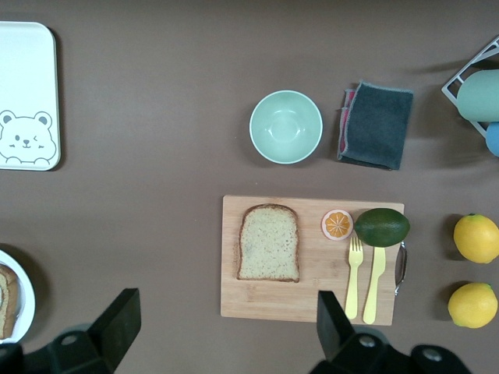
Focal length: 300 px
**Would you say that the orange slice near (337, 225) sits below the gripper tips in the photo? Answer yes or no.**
no

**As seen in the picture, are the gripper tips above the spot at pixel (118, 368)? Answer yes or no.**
yes

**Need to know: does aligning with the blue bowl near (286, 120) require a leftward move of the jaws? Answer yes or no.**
no

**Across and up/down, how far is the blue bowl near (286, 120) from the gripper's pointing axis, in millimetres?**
77 millimetres to the right, 136 millimetres up

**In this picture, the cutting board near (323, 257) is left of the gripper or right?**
right

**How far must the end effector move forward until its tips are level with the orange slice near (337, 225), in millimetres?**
380 millimetres

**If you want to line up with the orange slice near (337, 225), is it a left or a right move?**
right

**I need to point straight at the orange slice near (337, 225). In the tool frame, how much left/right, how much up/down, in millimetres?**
170 millimetres to the right, 53 millimetres down

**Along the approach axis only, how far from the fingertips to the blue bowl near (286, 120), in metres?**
0.388 metres

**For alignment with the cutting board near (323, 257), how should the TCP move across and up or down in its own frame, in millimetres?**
148 millimetres to the right, 115 millimetres down

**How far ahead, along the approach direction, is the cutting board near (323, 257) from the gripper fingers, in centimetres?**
38.6 centimetres

